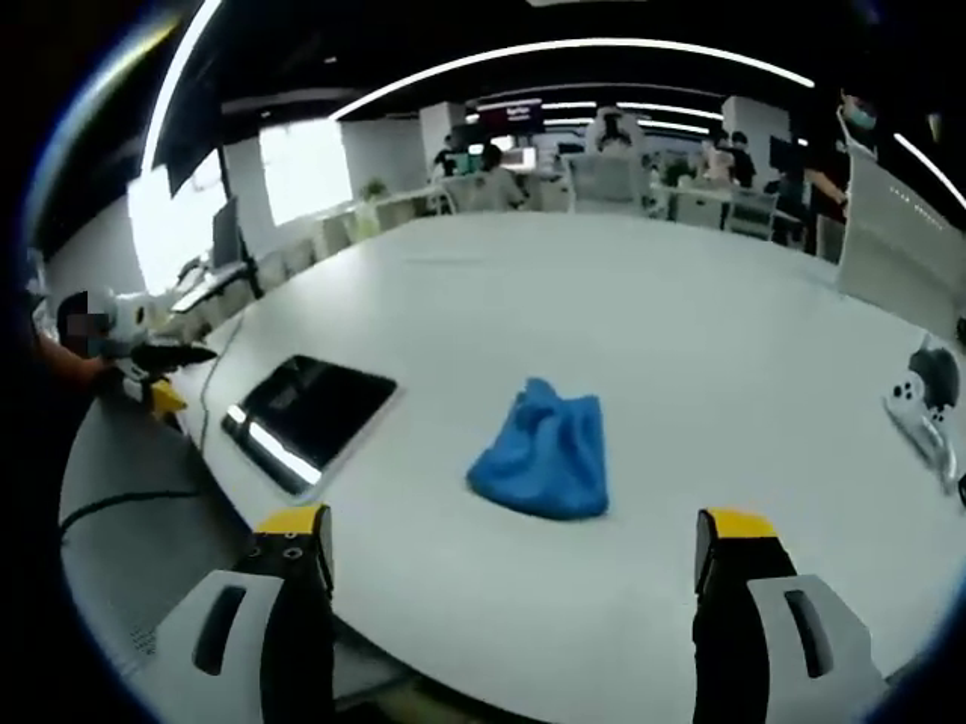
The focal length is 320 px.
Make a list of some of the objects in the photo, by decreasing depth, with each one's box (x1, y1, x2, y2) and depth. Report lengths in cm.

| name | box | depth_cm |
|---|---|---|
| green potted plant | [359, 178, 388, 202] | 393.0 |
| green potted plant | [663, 158, 694, 187] | 233.4 |
| black computer monitor | [477, 100, 545, 137] | 231.3 |
| white office chair | [441, 173, 486, 214] | 224.1 |
| white office chair | [563, 154, 649, 216] | 156.5 |
| black tablet | [222, 356, 397, 495] | 28.6 |
| blue cloth | [468, 379, 608, 520] | 20.8 |

